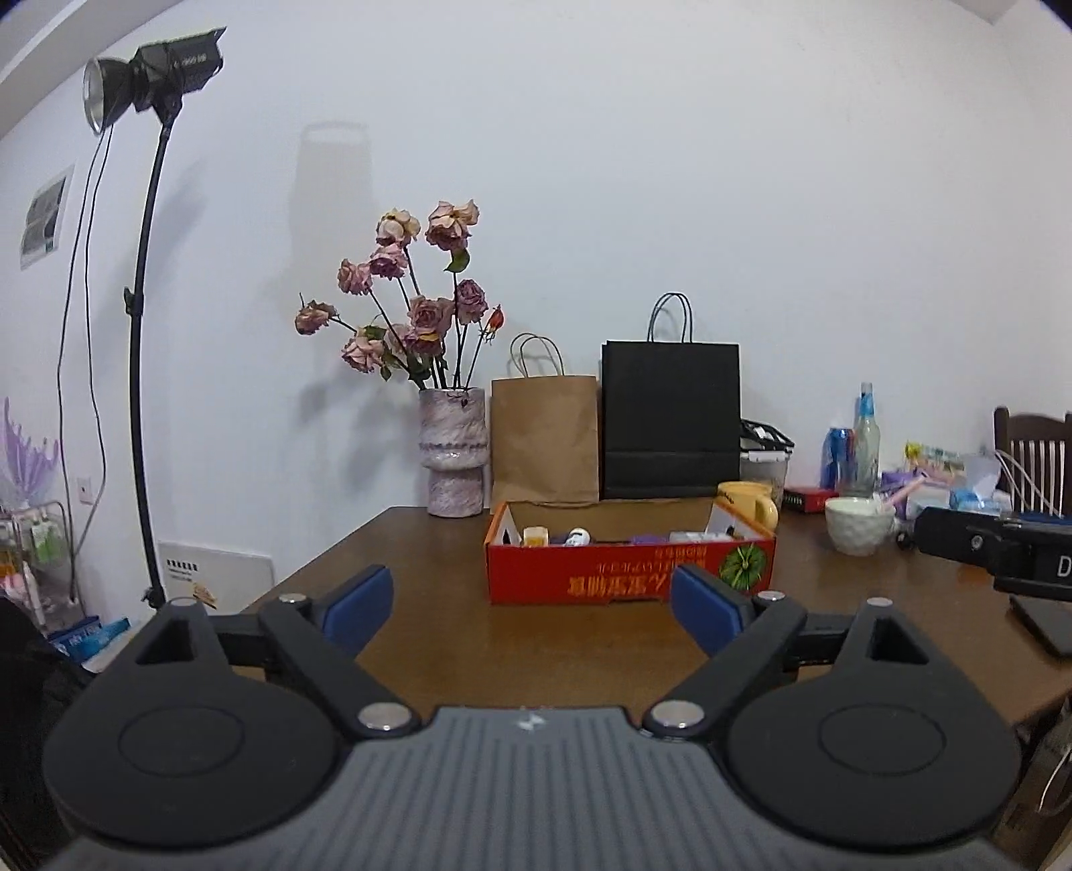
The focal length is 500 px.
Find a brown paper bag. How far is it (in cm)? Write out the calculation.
Location: (545, 419)
Edge pixels: (491, 419), (597, 417)
Apparent size = √((597 − 491)² + (419 − 417)²) = 106 px
True size ≈ 20.9 cm
Depth = focal length × true size ÷ apparent size = 500 × 20.9 ÷ 106 = 98.6 cm
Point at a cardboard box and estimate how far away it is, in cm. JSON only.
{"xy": [597, 573], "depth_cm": 52.7}
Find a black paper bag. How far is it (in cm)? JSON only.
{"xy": [671, 397], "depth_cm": 88.2}
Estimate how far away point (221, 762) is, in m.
0.04
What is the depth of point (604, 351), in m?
0.90
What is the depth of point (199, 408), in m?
1.07
